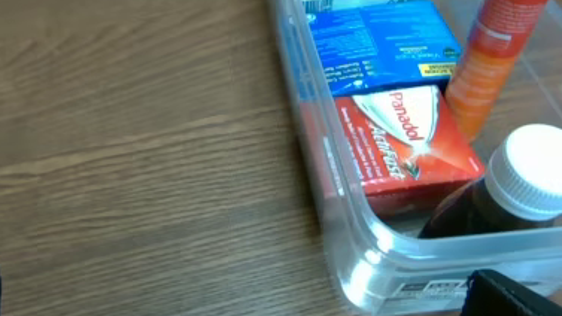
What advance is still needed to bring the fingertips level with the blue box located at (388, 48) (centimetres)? About 23.5 cm along the axis.
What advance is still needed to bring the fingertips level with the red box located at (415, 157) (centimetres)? About 15.8 cm along the axis.
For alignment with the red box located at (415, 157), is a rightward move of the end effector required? yes
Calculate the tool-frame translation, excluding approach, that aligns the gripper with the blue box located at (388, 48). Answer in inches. The gripper should go 4.1 in to the right and 1.1 in down.
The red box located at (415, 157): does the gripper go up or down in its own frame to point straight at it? In the gripper's own frame, the vertical direction toward the red box located at (415, 157) is down.
